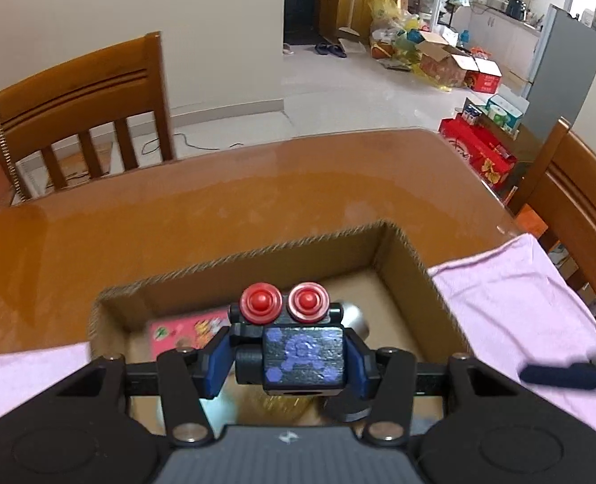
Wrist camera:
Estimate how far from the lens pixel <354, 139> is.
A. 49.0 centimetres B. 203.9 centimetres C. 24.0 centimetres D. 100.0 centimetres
A
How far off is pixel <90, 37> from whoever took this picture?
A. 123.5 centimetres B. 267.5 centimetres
A
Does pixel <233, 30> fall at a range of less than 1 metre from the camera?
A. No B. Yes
A
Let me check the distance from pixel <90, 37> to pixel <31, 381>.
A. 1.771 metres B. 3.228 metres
A
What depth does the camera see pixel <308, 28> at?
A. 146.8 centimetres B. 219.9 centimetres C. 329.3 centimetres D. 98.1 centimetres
C
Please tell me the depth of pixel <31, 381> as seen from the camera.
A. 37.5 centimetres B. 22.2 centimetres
B
